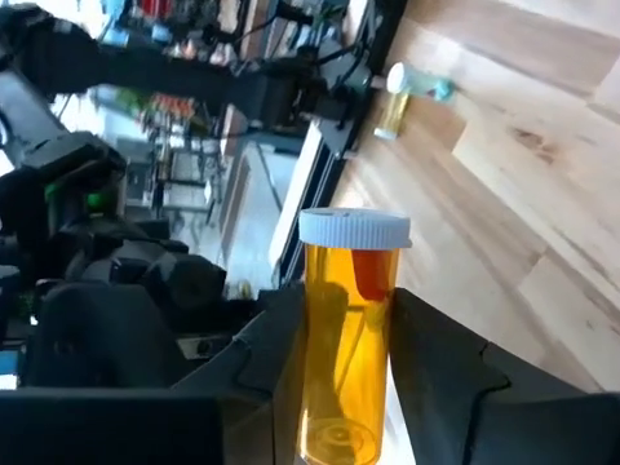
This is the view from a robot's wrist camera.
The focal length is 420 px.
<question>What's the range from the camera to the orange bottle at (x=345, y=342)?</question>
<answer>about 9.6 centimetres</answer>
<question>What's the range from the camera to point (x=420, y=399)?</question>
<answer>about 8.1 centimetres</answer>
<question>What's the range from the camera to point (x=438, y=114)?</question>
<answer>about 42.8 centimetres</answer>
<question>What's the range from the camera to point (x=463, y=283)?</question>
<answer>about 37.3 centimetres</answer>
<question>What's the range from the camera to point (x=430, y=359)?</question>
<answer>about 7.5 centimetres</answer>
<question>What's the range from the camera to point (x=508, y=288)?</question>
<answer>about 32.5 centimetres</answer>
